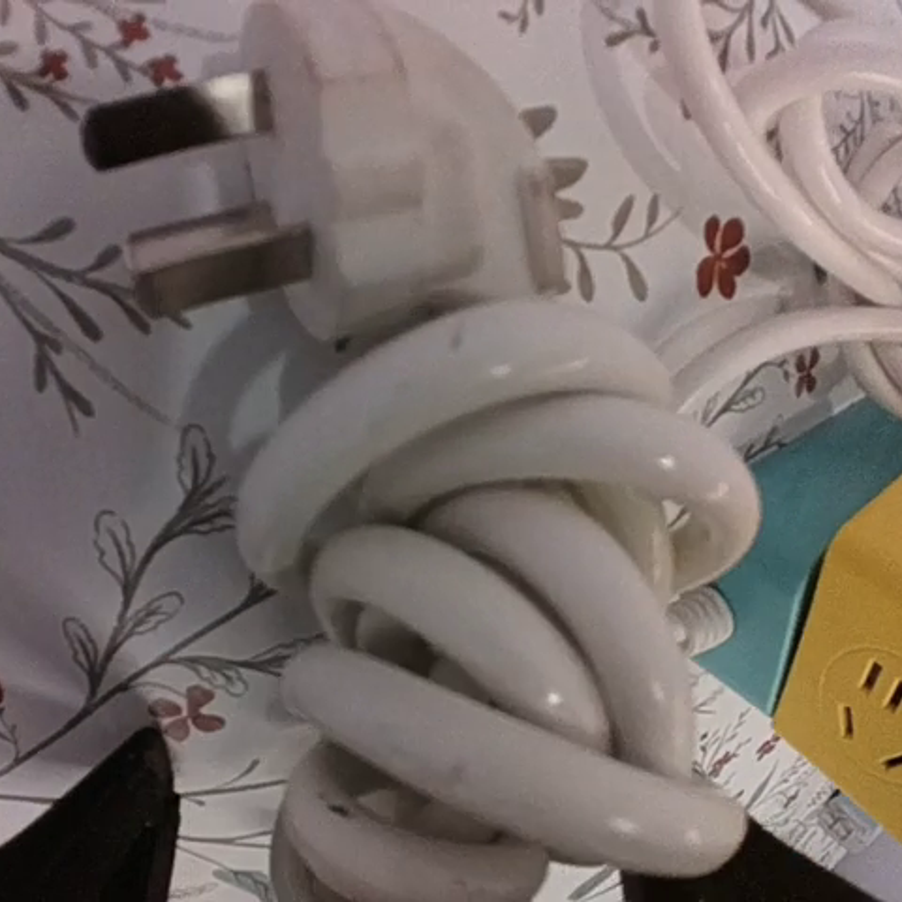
Does `assert z(the plug at [404, 183]) >= z(the yellow cube adapter at [889, 703])` pass, with z the distance along the camera's optical axis? Answer: No
Treating the image as a 2D array with row 0 at the bottom, is the plug at [404, 183] in a higher-numbered row than the yellow cube adapter at [889, 703]? Answer: Yes
A helper must lay a rope straight from the camera to one object. Which requires the shortest rope, the yellow cube adapter at [889, 703] or the plug at [404, 183]? Answer: The plug
Hand placement for shoving the yellow cube adapter at [889, 703] away from the gripper: right or left side of it, from the camera's view? Answer: Left
